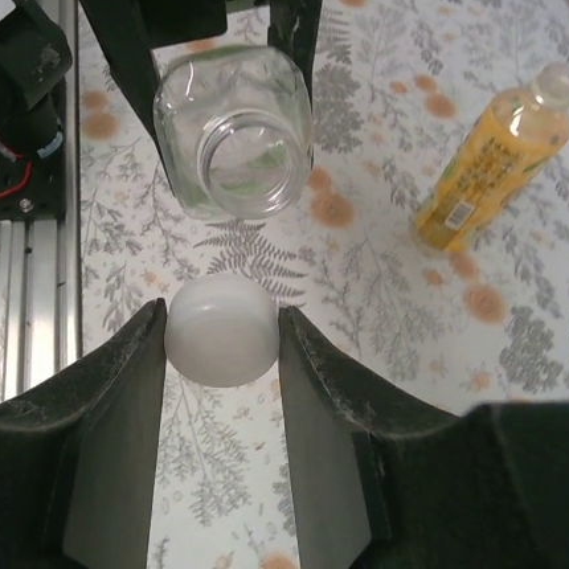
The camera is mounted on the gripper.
Q: How much distance separates the camera from the white cap located at column 222, row 328? Roughly is fine.
A: 0.14 meters
